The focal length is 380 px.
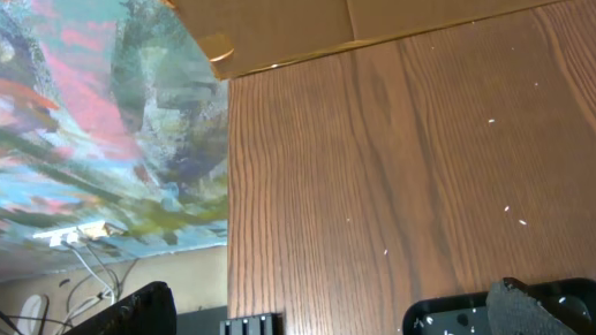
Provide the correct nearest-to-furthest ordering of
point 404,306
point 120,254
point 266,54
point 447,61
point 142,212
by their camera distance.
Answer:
1. point 404,306
2. point 447,61
3. point 266,54
4. point 142,212
5. point 120,254

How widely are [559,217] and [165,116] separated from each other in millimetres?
618

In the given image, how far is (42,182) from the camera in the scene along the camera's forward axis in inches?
34.36

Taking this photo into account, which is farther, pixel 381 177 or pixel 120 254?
pixel 120 254

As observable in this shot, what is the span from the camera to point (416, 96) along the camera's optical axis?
1.598ft

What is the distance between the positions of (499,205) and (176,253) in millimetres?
1214

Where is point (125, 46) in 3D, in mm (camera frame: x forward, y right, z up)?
(545, -242, 170)

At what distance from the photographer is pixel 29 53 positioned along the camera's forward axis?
55.0 centimetres

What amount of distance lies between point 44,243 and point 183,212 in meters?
0.497

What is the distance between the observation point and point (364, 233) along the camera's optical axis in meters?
0.428

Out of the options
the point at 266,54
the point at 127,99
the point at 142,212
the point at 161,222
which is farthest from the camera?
the point at 161,222

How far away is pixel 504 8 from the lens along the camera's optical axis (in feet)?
1.629

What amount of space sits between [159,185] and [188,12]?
530 millimetres

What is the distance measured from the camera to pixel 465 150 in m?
0.436

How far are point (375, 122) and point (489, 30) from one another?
0.212 meters

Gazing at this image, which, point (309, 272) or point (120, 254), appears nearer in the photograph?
point (309, 272)

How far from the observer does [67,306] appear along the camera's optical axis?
1.423 meters

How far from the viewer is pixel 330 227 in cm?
44.3

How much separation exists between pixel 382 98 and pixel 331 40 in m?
0.117

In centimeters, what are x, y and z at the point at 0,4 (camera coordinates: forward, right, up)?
(48.2, -35.9, 19.9)

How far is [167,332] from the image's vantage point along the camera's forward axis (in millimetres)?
98

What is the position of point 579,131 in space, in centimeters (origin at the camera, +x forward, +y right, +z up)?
(40.6, 32.6, 4.2)

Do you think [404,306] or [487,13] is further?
[487,13]
